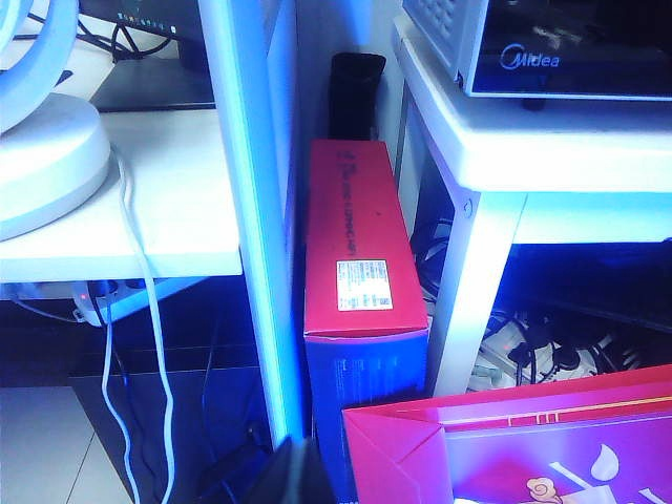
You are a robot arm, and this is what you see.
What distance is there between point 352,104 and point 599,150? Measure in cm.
65.5 cm.
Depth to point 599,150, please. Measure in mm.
283 mm.
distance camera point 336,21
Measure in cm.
87.5 cm.
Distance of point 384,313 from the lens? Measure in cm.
39.1 cm.
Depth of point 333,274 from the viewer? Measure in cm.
43.2 cm.
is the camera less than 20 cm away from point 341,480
No.
